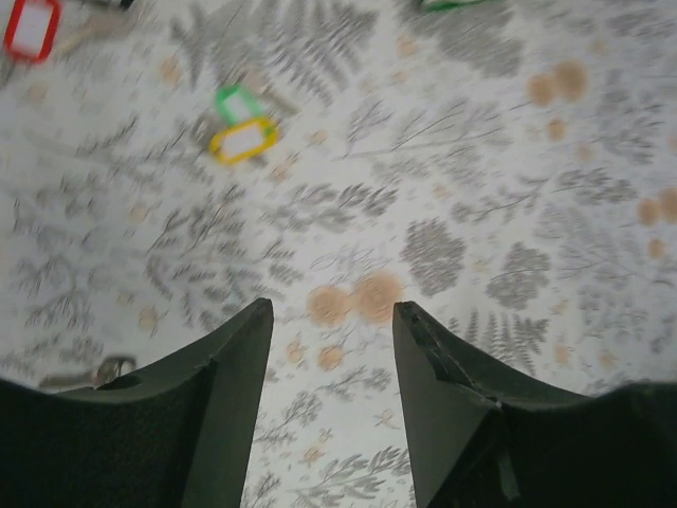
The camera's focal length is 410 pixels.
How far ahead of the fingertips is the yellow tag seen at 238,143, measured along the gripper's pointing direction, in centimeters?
15.6 cm
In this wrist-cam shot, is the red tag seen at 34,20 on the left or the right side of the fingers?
left
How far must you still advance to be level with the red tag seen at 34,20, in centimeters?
18.4 cm
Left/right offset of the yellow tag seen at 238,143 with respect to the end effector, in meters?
left 0.065 m
